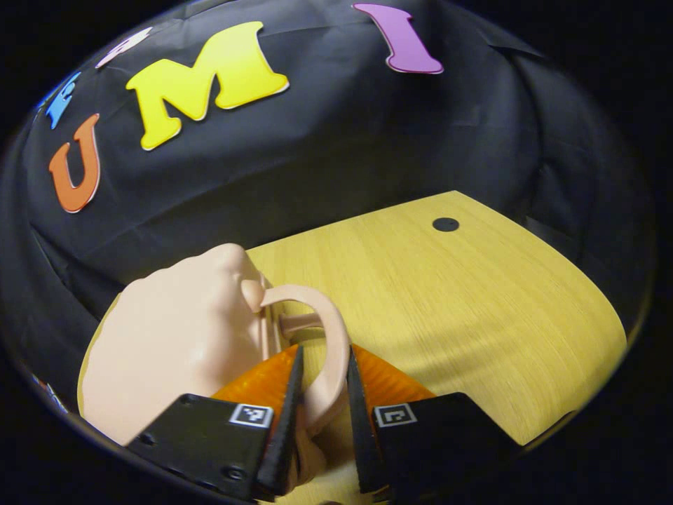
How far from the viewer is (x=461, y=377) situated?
0.169 metres

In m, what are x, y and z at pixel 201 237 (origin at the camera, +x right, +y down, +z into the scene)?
(-0.309, -0.040, 0.443)

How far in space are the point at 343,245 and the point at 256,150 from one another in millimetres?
263

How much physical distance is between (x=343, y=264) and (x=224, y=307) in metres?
0.246

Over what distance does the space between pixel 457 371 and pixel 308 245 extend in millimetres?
359

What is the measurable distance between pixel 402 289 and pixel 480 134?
1.520 feet

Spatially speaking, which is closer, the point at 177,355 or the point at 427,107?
the point at 177,355

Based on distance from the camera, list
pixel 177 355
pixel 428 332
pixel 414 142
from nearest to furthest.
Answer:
pixel 177 355 < pixel 428 332 < pixel 414 142

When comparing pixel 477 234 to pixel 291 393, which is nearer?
pixel 291 393

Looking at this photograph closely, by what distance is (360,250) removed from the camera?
388mm

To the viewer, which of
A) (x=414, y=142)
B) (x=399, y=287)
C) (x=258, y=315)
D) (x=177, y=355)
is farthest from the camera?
(x=414, y=142)

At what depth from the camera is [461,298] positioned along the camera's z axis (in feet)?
0.834

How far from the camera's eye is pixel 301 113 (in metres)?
0.321

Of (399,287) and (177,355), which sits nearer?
(177,355)

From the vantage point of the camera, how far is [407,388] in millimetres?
84

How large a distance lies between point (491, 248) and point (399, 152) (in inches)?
10.85

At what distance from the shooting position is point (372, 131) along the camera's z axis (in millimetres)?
366

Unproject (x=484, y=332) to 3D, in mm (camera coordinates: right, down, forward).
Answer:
(176, 107, 205)

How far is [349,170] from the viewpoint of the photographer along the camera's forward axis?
1.347 ft

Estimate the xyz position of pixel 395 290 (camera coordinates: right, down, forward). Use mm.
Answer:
(82, 59, 294)

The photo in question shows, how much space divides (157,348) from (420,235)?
0.414m

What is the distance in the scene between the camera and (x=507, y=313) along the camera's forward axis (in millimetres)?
214

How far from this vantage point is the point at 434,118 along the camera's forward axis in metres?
0.362
